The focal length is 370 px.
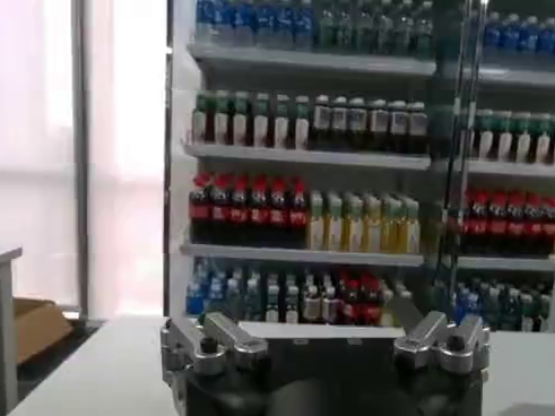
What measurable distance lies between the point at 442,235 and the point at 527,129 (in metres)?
0.552

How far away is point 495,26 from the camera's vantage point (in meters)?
1.387

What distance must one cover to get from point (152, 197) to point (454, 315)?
152.7 centimetres

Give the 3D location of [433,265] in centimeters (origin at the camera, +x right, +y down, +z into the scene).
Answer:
(55.2, 20.2, 128.6)

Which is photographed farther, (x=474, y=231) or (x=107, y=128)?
(x=107, y=128)

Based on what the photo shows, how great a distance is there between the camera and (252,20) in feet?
4.745

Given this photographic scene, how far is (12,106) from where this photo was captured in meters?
1.935

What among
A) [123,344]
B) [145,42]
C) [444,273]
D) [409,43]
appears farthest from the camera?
[145,42]

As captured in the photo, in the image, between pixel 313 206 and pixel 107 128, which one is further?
pixel 107 128

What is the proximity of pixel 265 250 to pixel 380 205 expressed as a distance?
17.87 inches

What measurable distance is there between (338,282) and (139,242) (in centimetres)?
112.2

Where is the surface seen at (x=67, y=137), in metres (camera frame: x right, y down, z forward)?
(-1.064, -0.358, 1.950)

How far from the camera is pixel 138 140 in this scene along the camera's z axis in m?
1.943

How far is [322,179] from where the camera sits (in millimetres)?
1660

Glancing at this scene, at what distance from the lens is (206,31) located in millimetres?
1453

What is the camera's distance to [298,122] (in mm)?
1345

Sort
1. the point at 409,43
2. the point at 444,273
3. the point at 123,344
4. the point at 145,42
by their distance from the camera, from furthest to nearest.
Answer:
the point at 145,42 → the point at 409,43 → the point at 444,273 → the point at 123,344

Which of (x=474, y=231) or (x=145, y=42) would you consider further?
(x=145, y=42)

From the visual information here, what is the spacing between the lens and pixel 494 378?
1.554 ft

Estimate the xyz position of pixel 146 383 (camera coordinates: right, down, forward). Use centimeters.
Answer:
(-15.4, 20.8, 44.5)

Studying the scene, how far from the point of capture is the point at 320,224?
1.359 metres

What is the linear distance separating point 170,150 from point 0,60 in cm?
132.5

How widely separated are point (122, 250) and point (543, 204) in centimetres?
196.6
